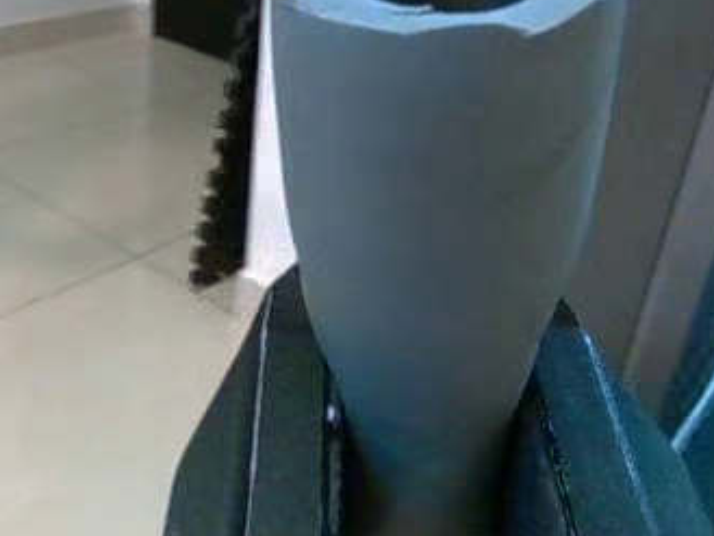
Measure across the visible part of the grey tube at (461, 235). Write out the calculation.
Real size ≈ 2.1 cm
Opposite edges: (289, 211), (577, 251)
Size in pixels = √((577 - 289)² + (251 - 211)²) = 291 px
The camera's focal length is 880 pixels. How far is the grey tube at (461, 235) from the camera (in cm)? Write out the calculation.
Distance from the camera = focal length × real size / size in pixels = 880 × 2.1 / 291 = 6.4 cm
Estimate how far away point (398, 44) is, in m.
0.06
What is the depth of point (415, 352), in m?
0.07
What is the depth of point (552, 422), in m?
0.07
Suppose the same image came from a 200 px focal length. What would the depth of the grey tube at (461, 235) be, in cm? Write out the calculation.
Distance from the camera = focal length × real size / size in pixels = 200 × 2.1 / 291 = 1.4 cm
